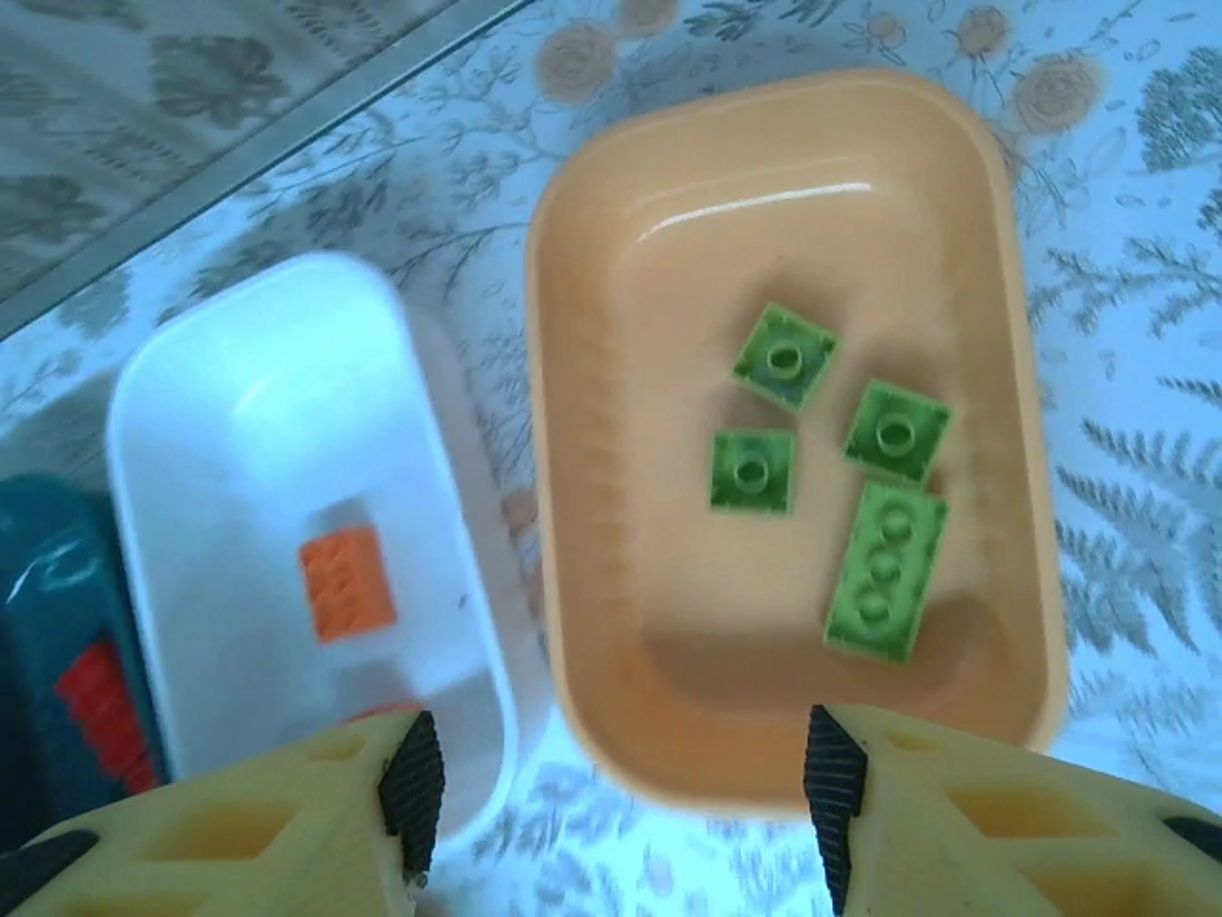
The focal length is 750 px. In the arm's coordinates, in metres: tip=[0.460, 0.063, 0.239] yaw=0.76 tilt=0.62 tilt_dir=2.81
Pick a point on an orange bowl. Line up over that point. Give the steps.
Orange bowl: at (611, 383)
Spot straight below the gripper: (792, 595)
Offset right in the picture ≈ -0.072 m
Offset up in the picture ≈ 0.092 m
Picture right, in the arm's axes = (cos(yaw), sin(yaw)) = (cos(0.76), sin(0.76)) = (0.725, 0.689)
Picture up, in the arm's axes = (-sin(yaw), cos(yaw)) = (-0.689, 0.725)
Move = offset right · picture right + offset up · picture up = -0.072 · (0.725, 0.689) + 0.092 · (-0.689, 0.725) = (-0.116, 0.017) m
New position = tip + move = (0.460, 0.063) + (-0.116, 0.017) = (0.344, 0.080) m
Distance to move = √((-0.116)² + 0.017²) = 0.117 m
Already lined up (within 0.02 m)? 0.117 ≥ 0.02, so no
